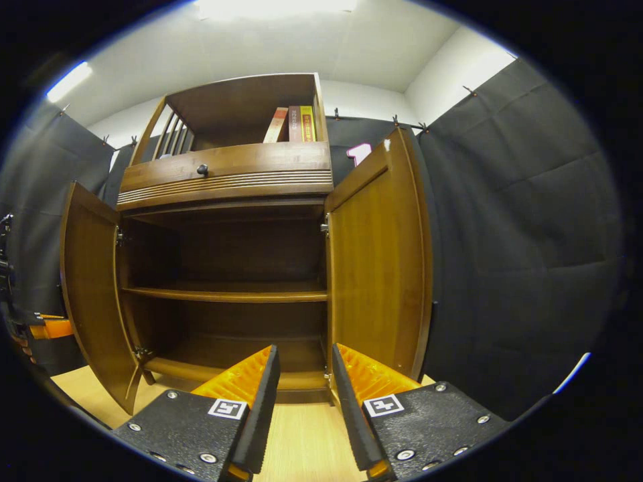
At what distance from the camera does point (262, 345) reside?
2.220ft

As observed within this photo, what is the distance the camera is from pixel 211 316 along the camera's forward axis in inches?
28.39

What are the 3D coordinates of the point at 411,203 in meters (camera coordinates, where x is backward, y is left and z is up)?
(-0.169, -0.077, 0.036)

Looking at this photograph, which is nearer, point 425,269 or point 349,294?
point 425,269

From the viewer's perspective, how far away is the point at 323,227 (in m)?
0.457

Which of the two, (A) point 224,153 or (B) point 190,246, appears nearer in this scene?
(A) point 224,153

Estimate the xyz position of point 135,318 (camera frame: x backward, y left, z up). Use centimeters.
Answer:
(-40.2, 52.6, -25.4)

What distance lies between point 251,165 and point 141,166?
329mm

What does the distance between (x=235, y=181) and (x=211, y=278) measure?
49.4 cm

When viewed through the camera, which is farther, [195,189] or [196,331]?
[196,331]

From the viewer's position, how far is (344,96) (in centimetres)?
185.8

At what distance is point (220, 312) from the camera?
72.8cm

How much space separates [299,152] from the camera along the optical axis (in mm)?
455

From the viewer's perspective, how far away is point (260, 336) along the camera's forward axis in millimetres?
733

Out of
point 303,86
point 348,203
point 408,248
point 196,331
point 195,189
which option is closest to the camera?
point 408,248

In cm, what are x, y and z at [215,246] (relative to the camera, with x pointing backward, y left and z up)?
(-74.3, 40.2, -2.3)

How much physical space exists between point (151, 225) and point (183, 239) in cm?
19.9

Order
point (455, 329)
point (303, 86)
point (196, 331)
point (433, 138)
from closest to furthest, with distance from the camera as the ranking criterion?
1. point (303, 86)
2. point (196, 331)
3. point (455, 329)
4. point (433, 138)

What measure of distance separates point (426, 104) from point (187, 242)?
8.456 feet

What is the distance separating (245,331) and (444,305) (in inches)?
36.75

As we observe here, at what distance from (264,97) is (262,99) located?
17 mm

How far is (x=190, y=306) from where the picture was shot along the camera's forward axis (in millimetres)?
714

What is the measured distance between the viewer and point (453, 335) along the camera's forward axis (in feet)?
2.626
